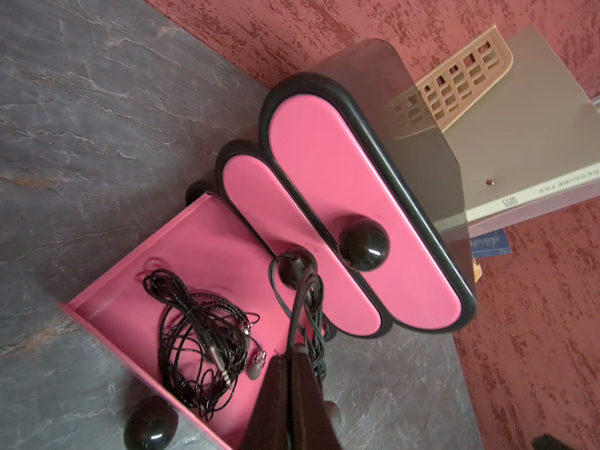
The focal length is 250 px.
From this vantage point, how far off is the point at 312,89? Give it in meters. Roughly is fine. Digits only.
0.13
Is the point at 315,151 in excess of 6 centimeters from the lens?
Yes.
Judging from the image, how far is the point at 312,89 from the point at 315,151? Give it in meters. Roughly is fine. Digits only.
0.03
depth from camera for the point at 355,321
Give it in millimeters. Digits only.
223
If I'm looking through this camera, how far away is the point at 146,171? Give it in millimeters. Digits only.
231
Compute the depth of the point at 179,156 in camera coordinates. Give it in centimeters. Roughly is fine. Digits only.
26
